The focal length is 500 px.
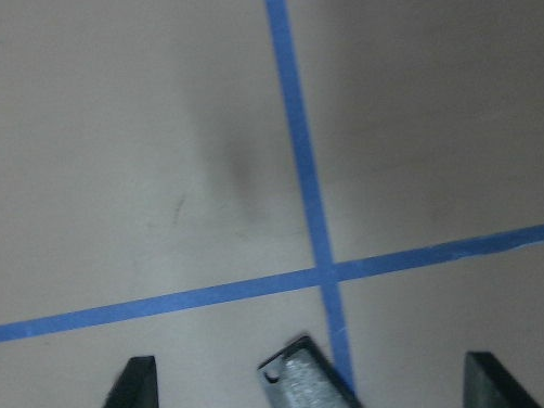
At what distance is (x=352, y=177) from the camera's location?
0.27 meters

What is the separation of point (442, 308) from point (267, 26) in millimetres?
178

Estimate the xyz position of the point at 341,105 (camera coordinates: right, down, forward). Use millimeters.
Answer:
(36, -51, 261)

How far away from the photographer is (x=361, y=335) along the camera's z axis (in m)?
0.28

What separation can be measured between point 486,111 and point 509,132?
1.7 centimetres

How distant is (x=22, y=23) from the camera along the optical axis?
265 millimetres

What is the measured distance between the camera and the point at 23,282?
292mm

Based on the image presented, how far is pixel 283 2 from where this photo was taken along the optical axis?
0.25m

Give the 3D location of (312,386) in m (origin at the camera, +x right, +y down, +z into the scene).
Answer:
(0.023, 0.104, 0.290)

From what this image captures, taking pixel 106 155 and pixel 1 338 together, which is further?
pixel 1 338

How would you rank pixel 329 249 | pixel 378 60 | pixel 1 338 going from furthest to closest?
1. pixel 1 338
2. pixel 329 249
3. pixel 378 60

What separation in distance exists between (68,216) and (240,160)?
10.3 centimetres

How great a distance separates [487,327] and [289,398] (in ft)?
0.38

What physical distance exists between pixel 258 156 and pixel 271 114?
0.02 metres

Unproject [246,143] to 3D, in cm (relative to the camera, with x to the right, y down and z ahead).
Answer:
(-1.4, -3.2, 26.8)

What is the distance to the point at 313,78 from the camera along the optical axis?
25.9cm

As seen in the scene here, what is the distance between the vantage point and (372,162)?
265mm

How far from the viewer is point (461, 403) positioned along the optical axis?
0.940 feet

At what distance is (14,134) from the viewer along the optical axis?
277 millimetres

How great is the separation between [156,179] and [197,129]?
3.6 cm

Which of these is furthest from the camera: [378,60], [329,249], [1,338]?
[1,338]

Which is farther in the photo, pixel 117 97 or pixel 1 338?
pixel 1 338

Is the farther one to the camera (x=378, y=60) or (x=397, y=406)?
(x=397, y=406)
